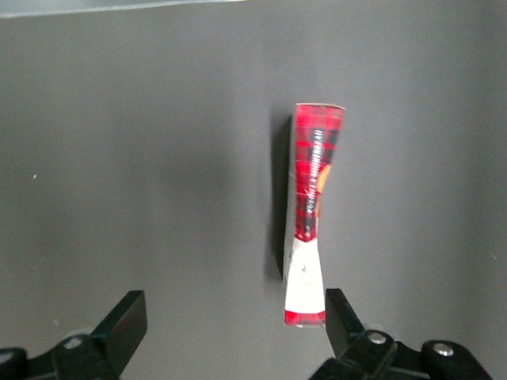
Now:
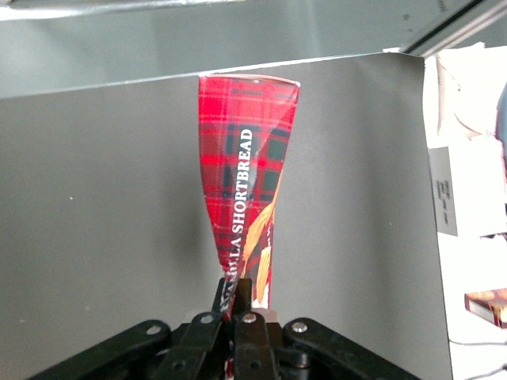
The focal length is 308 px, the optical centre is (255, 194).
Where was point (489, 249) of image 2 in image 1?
out of view
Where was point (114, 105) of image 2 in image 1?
[96, 44]
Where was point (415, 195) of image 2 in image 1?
out of view
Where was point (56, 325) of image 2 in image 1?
[16, 339]
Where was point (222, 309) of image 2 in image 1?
on the gripper
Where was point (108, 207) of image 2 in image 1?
[84, 192]
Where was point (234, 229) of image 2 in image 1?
moved
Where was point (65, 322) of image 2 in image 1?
[27, 337]
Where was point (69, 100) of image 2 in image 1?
[31, 31]
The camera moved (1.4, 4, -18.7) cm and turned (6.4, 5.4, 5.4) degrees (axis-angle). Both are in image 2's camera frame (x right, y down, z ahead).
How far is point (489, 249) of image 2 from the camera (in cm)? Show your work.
Match in image 1: out of view, so can't triangulate
Depth ≈ 60.6 cm
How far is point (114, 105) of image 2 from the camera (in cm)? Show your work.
Match in image 1: (96, 44)
Lens distortion: small
Corrected for the turn = (96, 44) rotated by (-6.4, -5.4, -5.4) degrees = (53, 94)
Shift in x = 53 - 114 = -61 px
Pixels from centre = 53 - 255 = -202 px
Depth = (focal length * move right - pixels from centre * move ahead) / shift = (308 * 1.4 - (-202) * (-18.7)) / (-61) = (431.2 - 3777.4) / (-61) = -3346.2 / (-61) = 54.9 cm
